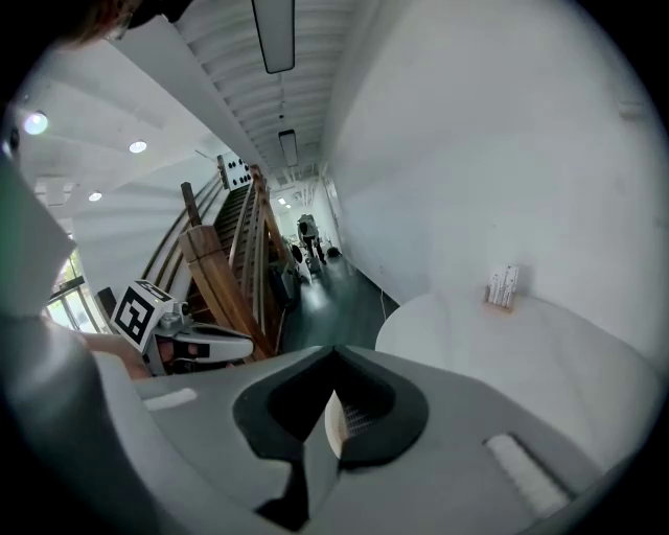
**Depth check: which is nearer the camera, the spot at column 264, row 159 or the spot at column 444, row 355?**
the spot at column 444, row 355

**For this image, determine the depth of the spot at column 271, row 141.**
6.6 ft

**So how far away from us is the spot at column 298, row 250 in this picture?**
12.9 ft

